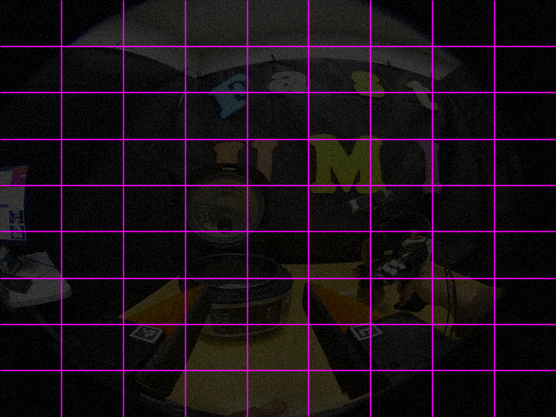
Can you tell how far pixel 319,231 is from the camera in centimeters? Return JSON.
{"value_cm": 74}
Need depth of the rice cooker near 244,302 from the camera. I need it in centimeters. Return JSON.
{"value_cm": 23}
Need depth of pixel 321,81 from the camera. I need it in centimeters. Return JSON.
{"value_cm": 73}
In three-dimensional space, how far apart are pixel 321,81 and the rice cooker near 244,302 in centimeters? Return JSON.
{"value_cm": 109}
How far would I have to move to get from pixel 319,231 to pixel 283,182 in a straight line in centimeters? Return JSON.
{"value_cm": 28}
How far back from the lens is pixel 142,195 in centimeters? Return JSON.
{"value_cm": 71}
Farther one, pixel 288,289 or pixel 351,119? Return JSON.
{"value": "pixel 351,119"}
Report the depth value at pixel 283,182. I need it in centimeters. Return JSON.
{"value_cm": 78}
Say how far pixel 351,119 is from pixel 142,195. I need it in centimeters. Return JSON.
{"value_cm": 107}
